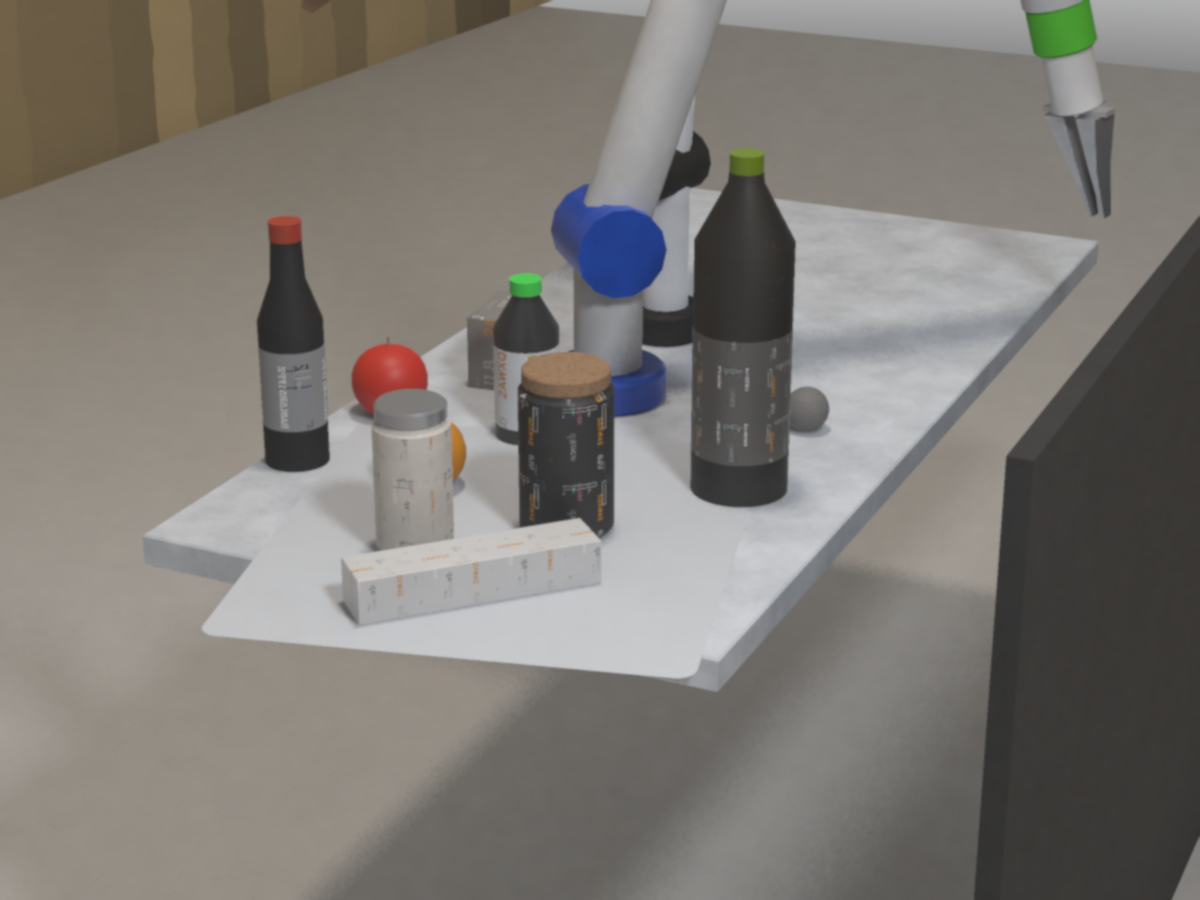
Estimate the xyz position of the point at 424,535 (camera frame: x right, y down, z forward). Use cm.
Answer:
(-14.7, 7.1, 194.4)

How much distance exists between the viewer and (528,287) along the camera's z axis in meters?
2.15

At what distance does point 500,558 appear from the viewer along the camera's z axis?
1875 mm

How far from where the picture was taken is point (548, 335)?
2.16 meters

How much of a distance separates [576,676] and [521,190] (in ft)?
7.40

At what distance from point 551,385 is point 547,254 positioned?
280.8 centimetres

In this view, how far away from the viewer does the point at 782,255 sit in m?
1.98

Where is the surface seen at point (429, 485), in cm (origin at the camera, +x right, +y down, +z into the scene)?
(-14.1, 2.9, 192.9)

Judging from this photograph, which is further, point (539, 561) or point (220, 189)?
point (220, 189)

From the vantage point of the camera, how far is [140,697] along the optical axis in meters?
3.01

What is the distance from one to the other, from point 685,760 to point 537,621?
1.05 m

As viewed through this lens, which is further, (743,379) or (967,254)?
(967,254)

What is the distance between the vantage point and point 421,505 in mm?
1933

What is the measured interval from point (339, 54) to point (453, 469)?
4181mm

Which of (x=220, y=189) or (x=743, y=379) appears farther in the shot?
(x=220, y=189)

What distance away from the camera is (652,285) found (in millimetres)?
2432

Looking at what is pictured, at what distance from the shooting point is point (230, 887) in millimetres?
2605
